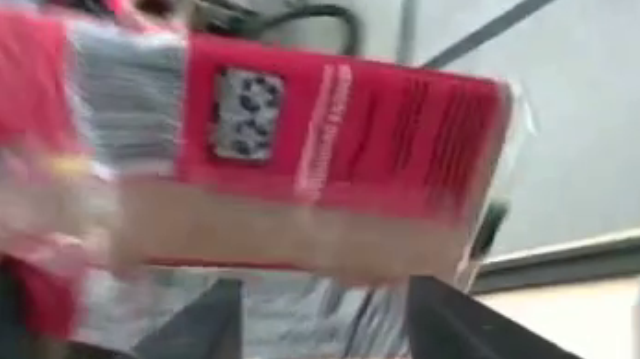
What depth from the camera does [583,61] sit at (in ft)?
5.208

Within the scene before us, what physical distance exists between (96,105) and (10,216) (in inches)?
1.54

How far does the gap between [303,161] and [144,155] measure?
0.039 metres

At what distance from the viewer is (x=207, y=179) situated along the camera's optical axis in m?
0.146

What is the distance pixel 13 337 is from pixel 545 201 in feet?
5.044

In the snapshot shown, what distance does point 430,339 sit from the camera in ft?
0.308

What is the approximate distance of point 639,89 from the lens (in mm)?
1419

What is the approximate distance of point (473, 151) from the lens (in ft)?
0.500

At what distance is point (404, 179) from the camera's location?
0.153 metres

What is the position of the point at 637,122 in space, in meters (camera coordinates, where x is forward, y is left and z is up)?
(1.396, -0.699, 0.125)

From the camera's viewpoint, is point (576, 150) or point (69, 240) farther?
point (576, 150)

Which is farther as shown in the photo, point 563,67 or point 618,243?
point 563,67

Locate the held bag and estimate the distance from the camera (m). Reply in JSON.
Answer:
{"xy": [227, 168], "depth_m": 0.145}

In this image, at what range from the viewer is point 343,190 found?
151mm

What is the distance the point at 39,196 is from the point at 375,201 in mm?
85

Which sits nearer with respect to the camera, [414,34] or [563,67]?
[563,67]

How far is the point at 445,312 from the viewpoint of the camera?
8.9cm

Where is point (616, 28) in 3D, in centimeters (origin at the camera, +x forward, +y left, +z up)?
(152.7, -71.4, 36.5)
